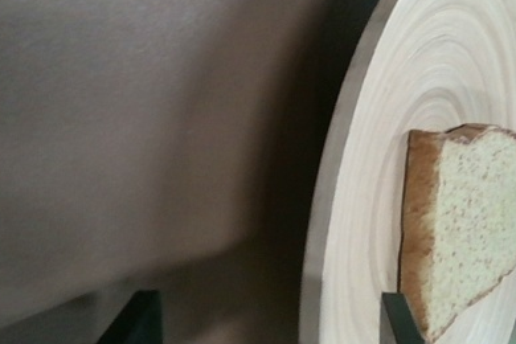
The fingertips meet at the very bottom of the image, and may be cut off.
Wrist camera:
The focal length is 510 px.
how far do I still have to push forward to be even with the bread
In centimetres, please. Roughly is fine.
Approximately 14 cm
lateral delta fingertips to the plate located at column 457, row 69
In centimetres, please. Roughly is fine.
10 cm to the right
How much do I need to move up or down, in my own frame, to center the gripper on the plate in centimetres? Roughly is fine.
9 cm up
